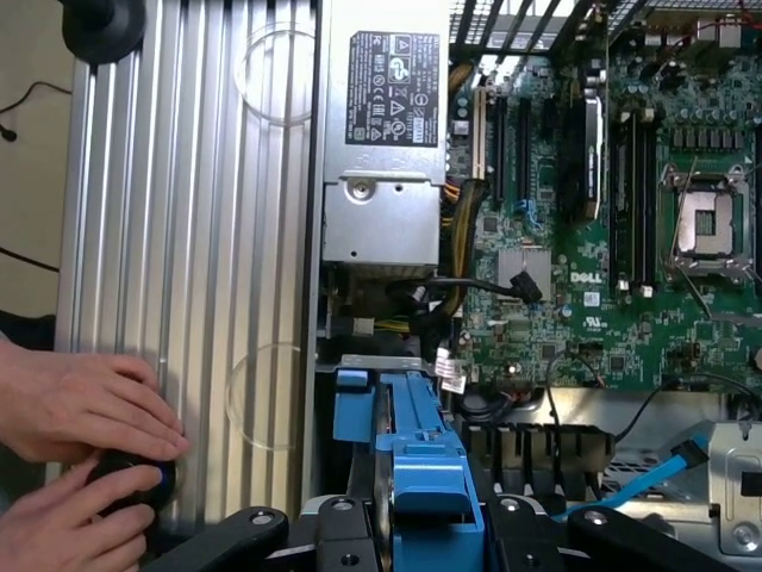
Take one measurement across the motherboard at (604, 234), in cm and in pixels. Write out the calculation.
Real span ≈ 26.3 cm
Opposite edges: (604, 48), (604, 385)
Apparent span = 385 - 48 = 337 px
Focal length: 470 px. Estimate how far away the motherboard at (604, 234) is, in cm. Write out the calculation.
Distance from the camera = focal length × real span / apparent span = 470 × 26.3 / 337 = 36.7 cm
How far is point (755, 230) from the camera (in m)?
0.40
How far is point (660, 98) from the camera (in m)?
0.40
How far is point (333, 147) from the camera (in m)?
0.25
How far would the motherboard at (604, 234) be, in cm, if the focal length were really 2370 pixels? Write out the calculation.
Distance from the camera = focal length × real span / apparent span = 2370 × 26.3 / 337 = 185.0 cm
